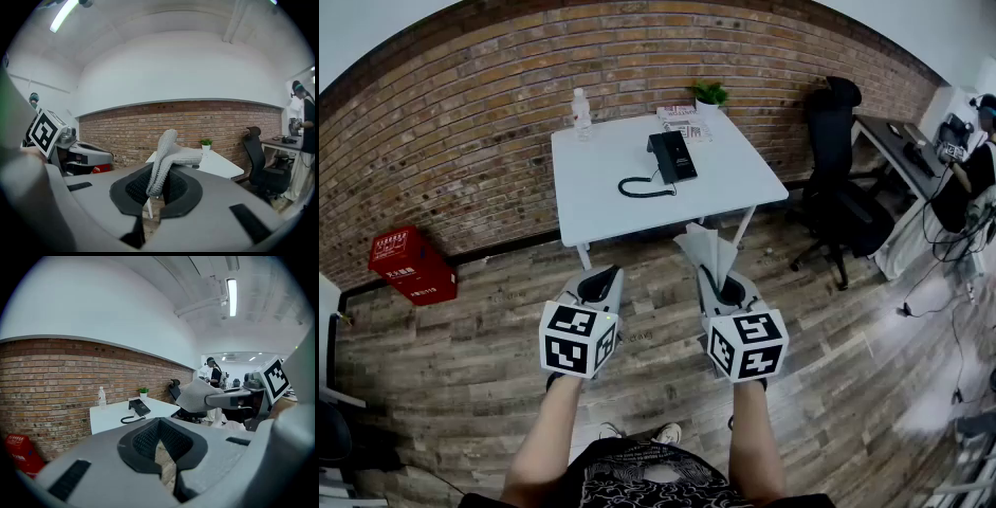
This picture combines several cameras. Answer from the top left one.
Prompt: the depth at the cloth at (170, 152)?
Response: 9.9 cm.

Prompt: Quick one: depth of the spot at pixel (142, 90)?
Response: 94.3 cm.

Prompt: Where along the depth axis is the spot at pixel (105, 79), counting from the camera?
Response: 106.5 cm.

